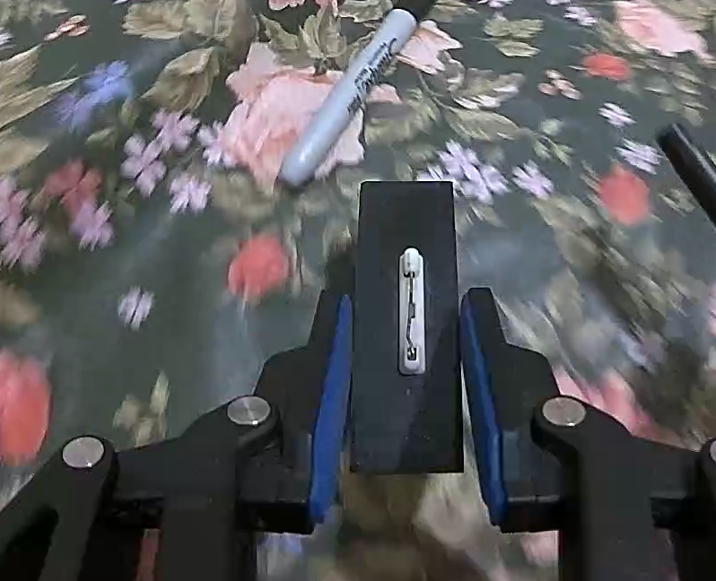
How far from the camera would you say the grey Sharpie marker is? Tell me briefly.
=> About 17.9 centimeters.
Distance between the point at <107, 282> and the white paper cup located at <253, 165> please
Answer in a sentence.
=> I can't spot any white paper cup.
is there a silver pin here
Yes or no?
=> Yes
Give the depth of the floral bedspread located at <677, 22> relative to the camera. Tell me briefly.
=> Somewhere near 20.9 centimeters.
